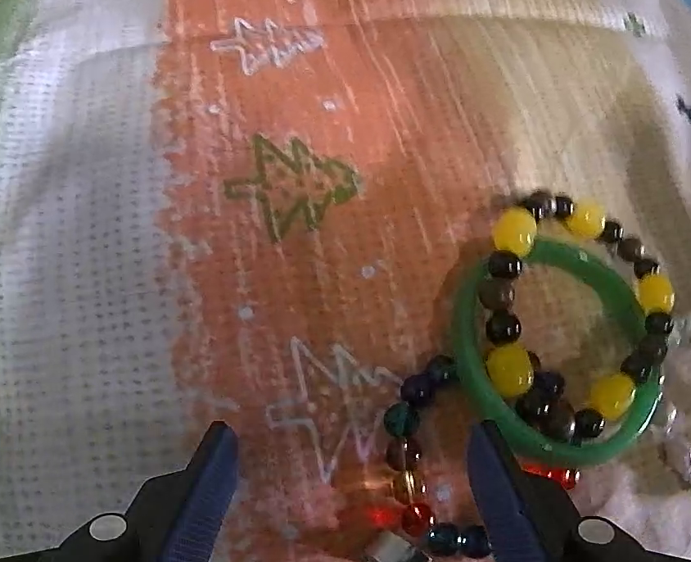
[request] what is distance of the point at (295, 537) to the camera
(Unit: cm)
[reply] 11.6
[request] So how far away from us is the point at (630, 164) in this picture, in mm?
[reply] 177
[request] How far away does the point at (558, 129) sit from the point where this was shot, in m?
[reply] 0.178
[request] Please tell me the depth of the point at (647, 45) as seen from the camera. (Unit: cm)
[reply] 20.8
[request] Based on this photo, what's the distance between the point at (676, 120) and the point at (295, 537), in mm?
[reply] 232
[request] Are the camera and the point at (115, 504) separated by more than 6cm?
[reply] Yep.
